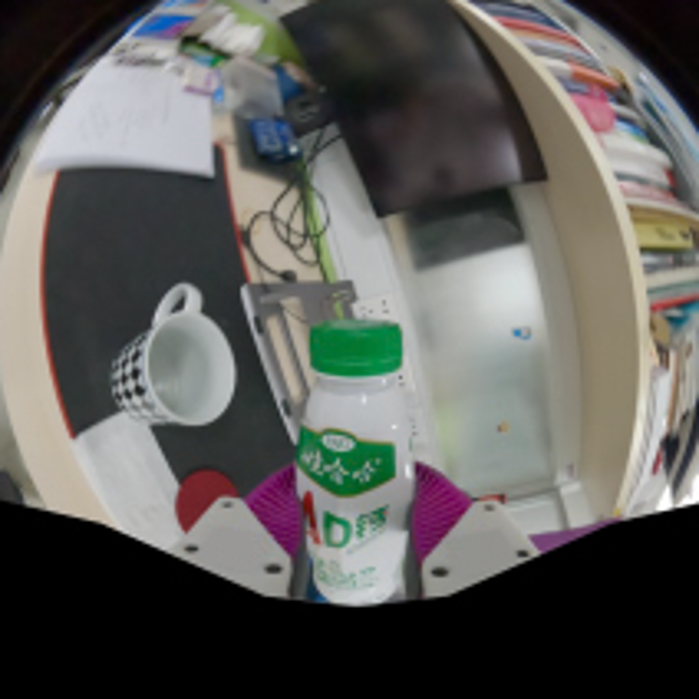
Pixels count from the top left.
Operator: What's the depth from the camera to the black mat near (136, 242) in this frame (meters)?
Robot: 0.313 meters.
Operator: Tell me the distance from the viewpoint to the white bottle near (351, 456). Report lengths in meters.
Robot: 0.095 meters.
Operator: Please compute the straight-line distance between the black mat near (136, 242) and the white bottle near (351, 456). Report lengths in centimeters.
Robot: 43.0 centimeters.
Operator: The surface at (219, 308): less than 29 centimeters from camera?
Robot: No.
